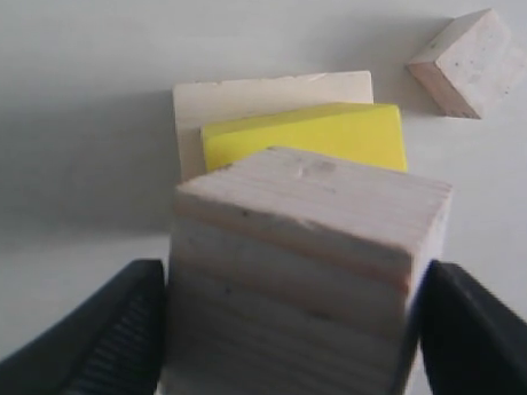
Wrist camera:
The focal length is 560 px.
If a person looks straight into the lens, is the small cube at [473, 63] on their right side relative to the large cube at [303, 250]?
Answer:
no
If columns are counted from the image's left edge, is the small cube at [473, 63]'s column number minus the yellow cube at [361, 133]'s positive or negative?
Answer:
positive
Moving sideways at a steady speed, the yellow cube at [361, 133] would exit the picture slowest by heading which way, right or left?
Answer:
left
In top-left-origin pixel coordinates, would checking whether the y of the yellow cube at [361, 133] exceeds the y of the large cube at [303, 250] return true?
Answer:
no
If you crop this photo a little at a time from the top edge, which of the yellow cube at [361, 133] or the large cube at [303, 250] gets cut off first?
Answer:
the yellow cube
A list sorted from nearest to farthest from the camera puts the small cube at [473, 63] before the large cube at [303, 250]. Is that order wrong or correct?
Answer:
wrong
